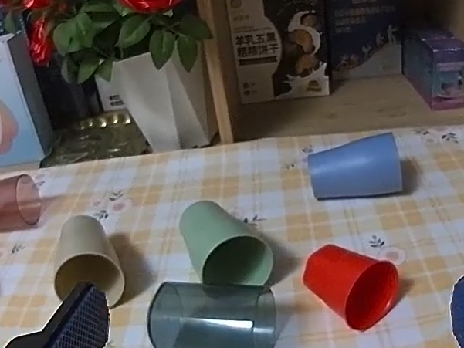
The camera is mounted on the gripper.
If the camera's near clipping plane were pushed steadily outward, which of the translucent grey-blue cup at (212, 326) or the blue cup at (355, 165) would get clipped first?
the translucent grey-blue cup

Would the blue cup at (355, 165) need a longer hook than the translucent grey-blue cup at (212, 326) to pull it in to the camera?
yes

If the red cup at (351, 285) slid sideways at a constant speed, which way, right or left, would get it out of the photo sooner?
right

If the blue cup at (355, 165) slid into the translucent grey-blue cup at (212, 326), which way would the translucent grey-blue cup at (212, 326) get knocked from the camera's view, right or left?
left

If the translucent brown cup at (4, 202) and the red cup at (351, 285) swapped places, would the translucent brown cup at (4, 202) end up farther from the camera than it is now?
no

To push the translucent grey-blue cup at (212, 326) toward the translucent brown cup at (4, 202), which side of the translucent grey-blue cup at (212, 326) does my hand go on, right or left, from the camera's view?
right

